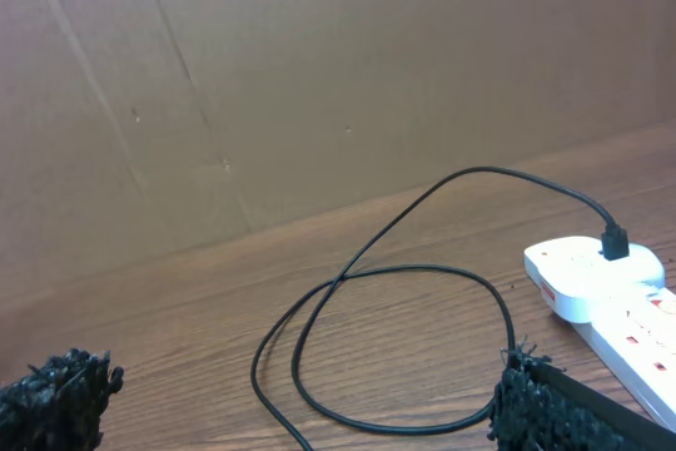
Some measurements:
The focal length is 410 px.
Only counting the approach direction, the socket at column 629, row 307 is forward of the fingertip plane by 15.2 centimeters.
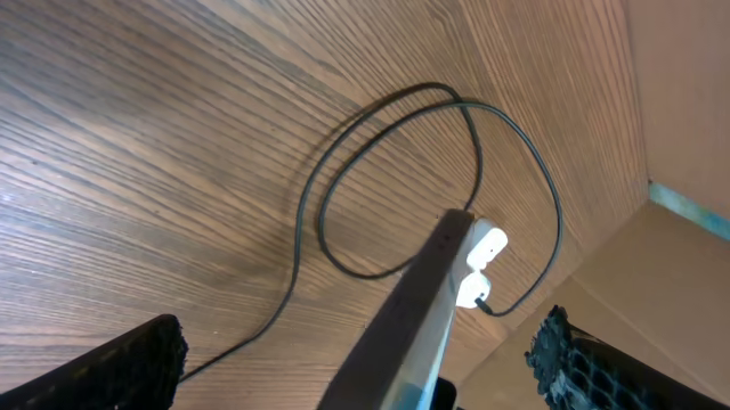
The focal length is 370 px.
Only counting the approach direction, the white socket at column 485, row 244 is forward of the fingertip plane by 32.5 centimeters.
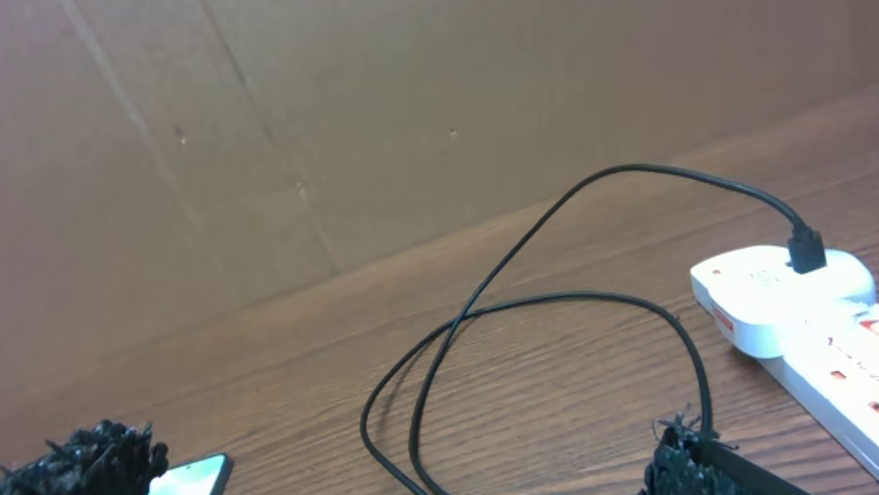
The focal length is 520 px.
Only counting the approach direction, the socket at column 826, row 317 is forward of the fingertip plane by 15.4 centimeters.
